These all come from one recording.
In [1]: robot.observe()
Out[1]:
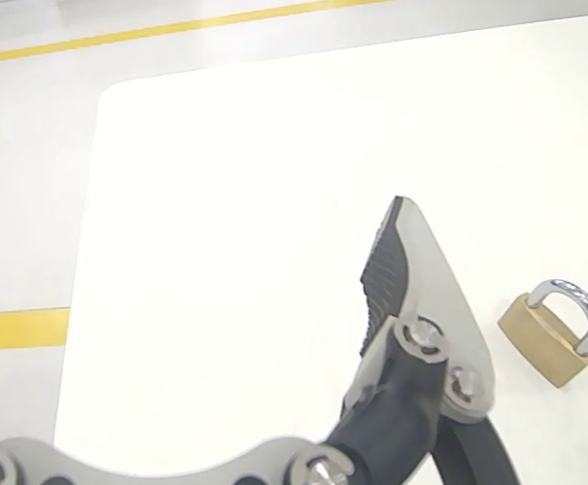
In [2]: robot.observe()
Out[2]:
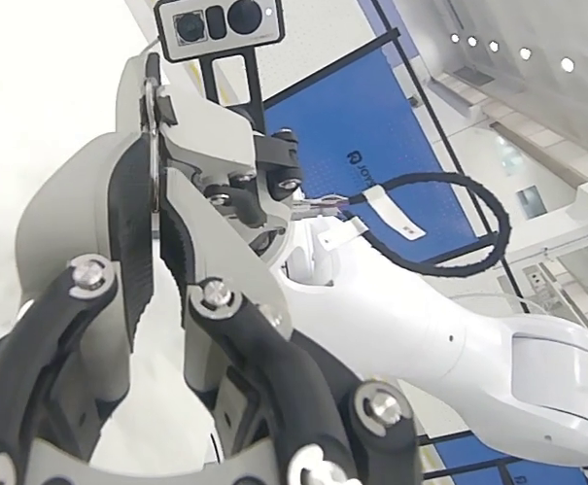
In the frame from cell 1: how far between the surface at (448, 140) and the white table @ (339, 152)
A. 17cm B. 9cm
B.
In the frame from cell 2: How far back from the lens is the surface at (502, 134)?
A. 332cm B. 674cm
B.
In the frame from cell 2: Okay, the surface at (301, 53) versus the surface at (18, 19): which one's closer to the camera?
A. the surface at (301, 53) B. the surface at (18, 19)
B.
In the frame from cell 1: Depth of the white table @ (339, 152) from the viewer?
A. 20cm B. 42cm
B.
